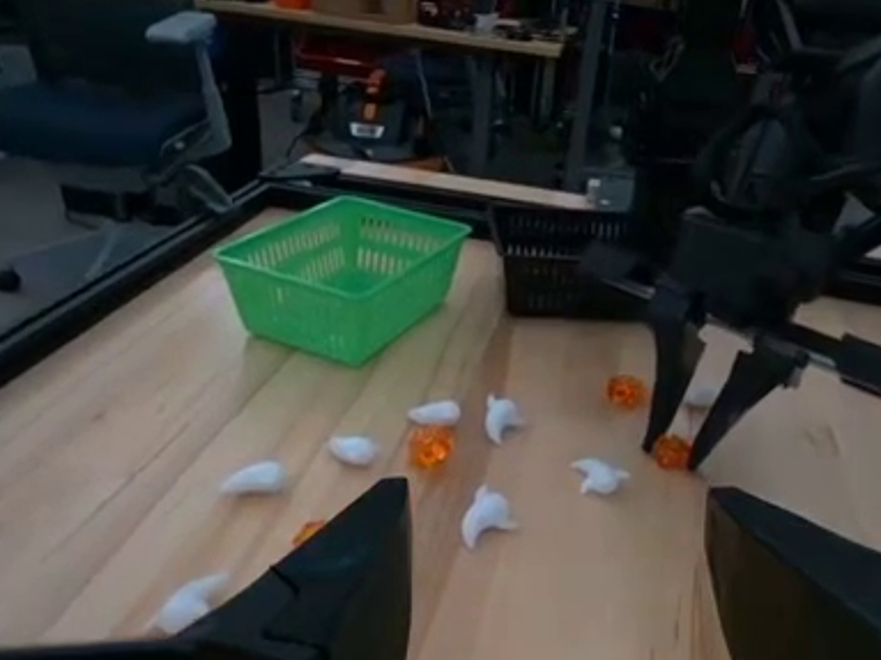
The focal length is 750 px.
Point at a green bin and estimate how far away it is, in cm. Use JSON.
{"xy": [376, 290], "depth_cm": 45.3}
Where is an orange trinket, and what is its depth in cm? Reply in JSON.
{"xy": [431, 440], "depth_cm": 41.0}
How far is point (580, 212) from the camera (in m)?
0.633
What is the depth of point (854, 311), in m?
0.642
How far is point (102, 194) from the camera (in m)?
2.447
